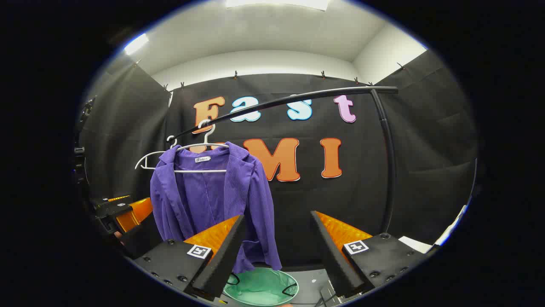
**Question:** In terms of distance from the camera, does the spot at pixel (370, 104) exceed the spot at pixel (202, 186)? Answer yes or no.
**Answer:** yes

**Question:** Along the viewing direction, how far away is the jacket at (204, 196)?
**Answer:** Around 42.9 centimeters.

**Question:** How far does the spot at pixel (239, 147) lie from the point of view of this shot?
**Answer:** Looks like 46.0 centimeters.

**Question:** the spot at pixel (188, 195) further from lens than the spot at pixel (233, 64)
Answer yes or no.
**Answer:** no

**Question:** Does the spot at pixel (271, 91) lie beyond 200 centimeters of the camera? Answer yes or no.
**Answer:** no

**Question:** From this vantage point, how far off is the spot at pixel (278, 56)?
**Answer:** Estimated at 131.5 centimeters.

